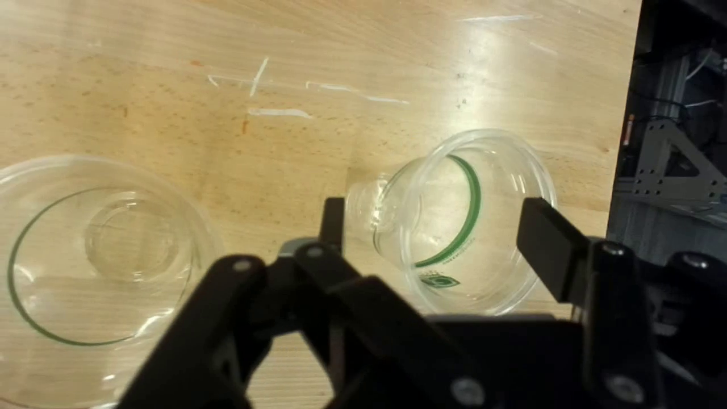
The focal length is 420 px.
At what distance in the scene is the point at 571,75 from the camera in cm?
36.3

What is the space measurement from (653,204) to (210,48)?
72.50 inches

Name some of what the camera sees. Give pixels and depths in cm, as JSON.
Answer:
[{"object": "table", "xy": [284, 153], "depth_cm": 27.8}, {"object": "lone cup", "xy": [102, 255], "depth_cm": 24.4}]

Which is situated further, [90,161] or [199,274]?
[199,274]

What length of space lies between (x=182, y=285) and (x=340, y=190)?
4.70 inches

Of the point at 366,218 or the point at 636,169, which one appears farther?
the point at 636,169

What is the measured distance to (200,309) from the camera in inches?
3.58

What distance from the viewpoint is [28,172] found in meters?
0.228

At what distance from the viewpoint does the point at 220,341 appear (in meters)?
0.083

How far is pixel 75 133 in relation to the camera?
23.5cm

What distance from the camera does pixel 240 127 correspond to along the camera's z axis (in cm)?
26.7

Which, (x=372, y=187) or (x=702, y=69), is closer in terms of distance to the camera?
(x=372, y=187)

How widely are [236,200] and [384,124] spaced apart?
0.385ft

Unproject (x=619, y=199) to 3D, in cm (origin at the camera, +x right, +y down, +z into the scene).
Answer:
(102.1, -3.1, 167.5)

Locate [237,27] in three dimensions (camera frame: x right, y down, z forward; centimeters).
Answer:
(-8.1, -11.3, 26.2)

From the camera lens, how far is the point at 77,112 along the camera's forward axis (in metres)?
0.235

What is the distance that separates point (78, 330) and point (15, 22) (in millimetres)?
172

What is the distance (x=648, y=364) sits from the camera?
0.071 m
